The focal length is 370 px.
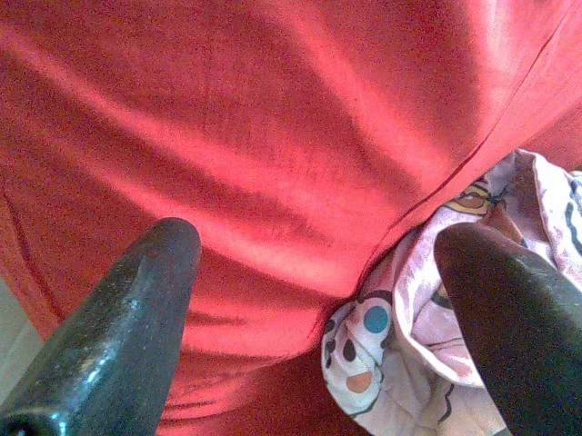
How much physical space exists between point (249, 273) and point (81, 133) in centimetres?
11.0

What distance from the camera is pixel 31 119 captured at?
0.111 meters

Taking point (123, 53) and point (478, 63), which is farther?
point (478, 63)

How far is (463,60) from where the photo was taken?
0.148 m

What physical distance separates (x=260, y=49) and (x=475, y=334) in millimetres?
100

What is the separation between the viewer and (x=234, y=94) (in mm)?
122

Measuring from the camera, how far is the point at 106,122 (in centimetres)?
11.5

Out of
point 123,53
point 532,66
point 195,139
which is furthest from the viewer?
point 532,66

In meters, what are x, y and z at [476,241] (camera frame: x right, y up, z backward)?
(0.045, -0.006, -0.086)

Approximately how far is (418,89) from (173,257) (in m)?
0.125

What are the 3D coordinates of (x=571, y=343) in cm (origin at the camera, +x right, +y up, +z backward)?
(4.5, -2.0, -5.7)

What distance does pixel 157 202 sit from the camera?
0.139 metres

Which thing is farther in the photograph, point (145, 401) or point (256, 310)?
point (256, 310)

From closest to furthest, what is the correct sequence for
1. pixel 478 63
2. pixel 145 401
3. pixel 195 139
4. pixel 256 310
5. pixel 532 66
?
pixel 145 401 < pixel 195 139 < pixel 478 63 < pixel 532 66 < pixel 256 310

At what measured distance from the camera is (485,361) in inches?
3.09

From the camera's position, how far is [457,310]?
92 millimetres

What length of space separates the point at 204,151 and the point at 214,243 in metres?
0.049

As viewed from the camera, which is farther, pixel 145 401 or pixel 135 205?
pixel 135 205

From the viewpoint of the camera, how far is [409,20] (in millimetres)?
125

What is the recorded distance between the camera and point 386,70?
13.8 cm

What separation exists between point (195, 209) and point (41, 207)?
0.185 feet

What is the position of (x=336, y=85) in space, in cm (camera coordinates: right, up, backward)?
(1.7, 4.8, -13.4)

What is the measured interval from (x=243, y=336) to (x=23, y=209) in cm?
16.8
